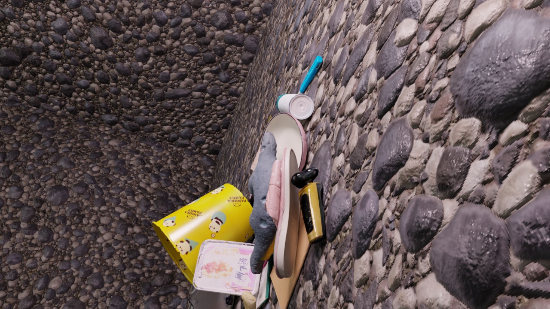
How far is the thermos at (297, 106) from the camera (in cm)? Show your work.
Edges: (276, 106), (314, 106)
True span across the view ≈ 10.7 cm
Span in the image = 314 − 276 = 38 px
Focal length ≈ 390 px
Distance from the camera = focal length × true span / span in the image = 390 × 10.7 / 38 = 109.8 cm
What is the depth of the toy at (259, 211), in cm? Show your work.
Edges: (262, 138), (261, 271)
True span across the view ≈ 32.0 cm
Span in the image = √((262 − 261)² + (271 − 138)²) = 133 px
Distance from the camera = focal length × true span / span in the image = 390 × 32.0 / 133 = 93.8 cm
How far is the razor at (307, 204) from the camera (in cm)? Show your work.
Edges: (302, 170), (323, 239)
True span across the view ≈ 13.9 cm
Span in the image = √((323 − 302)² + (239 − 170)²) = 72 px
Distance from the camera = focal length × true span / span in the image = 390 × 13.9 / 72 = 75.3 cm
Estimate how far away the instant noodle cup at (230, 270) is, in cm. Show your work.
Edges: (193, 275), (260, 275)
True span across the view ≈ 17.8 cm
Span in the image = 260 − 193 = 67 px
Distance from the camera = focal length × true span / span in the image = 390 × 17.8 / 67 = 103.6 cm
